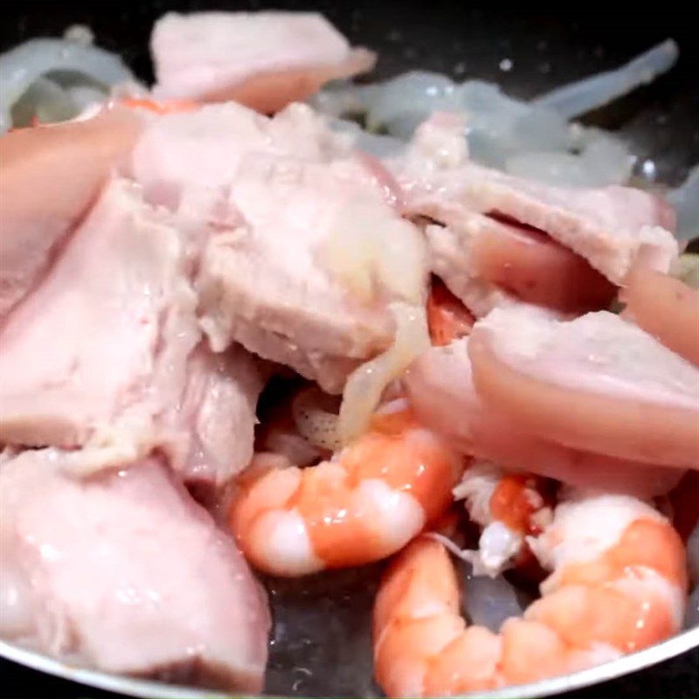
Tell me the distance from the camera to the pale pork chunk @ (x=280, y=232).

Roughly 29.9 cm.

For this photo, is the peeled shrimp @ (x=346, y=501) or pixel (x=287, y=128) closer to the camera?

The peeled shrimp @ (x=346, y=501).

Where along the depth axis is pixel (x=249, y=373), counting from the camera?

Roughly 30.4 cm.

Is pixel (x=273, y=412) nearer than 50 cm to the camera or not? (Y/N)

Y.

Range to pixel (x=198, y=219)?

Roughly 30.3 cm.

